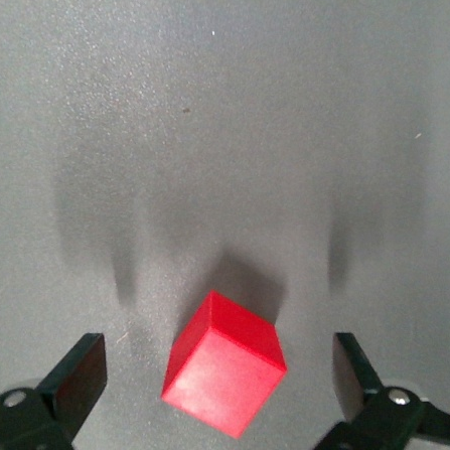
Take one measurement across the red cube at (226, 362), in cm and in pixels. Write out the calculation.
Actual size ≈ 4.8 cm
Endpoints: (195, 417), (255, 314)
Apparent size = √((255 − 195)² + (417 − 314)²) = 119 px
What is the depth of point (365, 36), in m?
0.163
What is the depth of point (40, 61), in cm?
15.9
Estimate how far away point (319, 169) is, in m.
0.169
